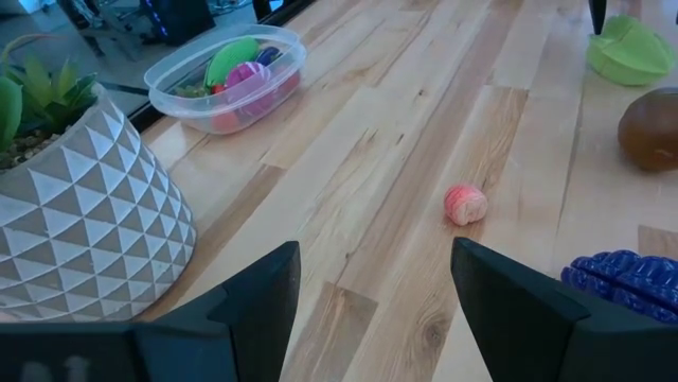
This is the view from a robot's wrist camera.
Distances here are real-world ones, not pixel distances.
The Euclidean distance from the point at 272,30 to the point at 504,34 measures 28.9 cm.
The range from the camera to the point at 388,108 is 35.8 cm.
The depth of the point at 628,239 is 21.4 cm.
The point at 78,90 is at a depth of 19.7 cm.
